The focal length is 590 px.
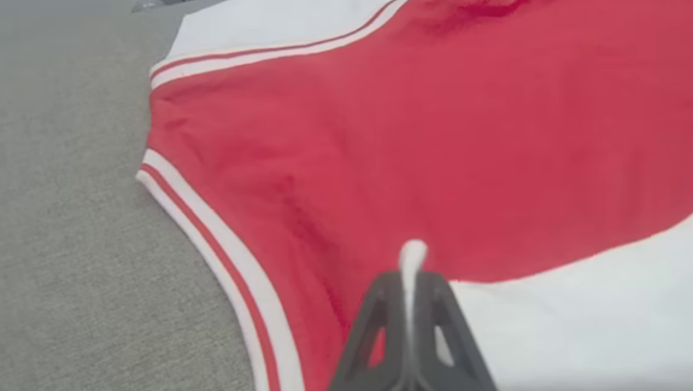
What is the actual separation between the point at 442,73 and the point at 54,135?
0.178m

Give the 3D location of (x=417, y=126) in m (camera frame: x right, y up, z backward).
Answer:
(0.031, 0.030, -0.264)

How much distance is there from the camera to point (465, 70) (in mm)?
296

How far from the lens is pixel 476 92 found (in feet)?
0.929

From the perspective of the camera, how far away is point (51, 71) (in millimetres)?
320

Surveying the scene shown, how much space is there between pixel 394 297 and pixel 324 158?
15.8 centimetres

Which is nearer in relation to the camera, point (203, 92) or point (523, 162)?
point (523, 162)

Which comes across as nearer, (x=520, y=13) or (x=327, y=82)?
(x=327, y=82)

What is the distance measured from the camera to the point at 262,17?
1.092 ft

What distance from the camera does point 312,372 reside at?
180 mm

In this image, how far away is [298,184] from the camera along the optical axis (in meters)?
0.236

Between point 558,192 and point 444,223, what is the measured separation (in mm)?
51

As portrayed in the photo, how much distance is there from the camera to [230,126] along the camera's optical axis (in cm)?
25.9

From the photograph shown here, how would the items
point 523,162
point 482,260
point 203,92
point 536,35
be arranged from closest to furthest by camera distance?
point 482,260 → point 523,162 → point 203,92 → point 536,35

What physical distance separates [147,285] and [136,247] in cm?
1.9

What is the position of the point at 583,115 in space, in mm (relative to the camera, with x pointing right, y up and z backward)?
(110, 38, -270)

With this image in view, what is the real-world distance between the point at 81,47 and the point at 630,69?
0.291 meters

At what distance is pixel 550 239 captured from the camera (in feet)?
0.712

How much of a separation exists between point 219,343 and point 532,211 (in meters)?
0.125

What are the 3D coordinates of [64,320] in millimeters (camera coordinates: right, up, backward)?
(-91, -41, -200)

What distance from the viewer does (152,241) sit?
0.732 feet

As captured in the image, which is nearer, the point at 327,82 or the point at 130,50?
the point at 327,82

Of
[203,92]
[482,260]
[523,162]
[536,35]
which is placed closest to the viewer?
[482,260]
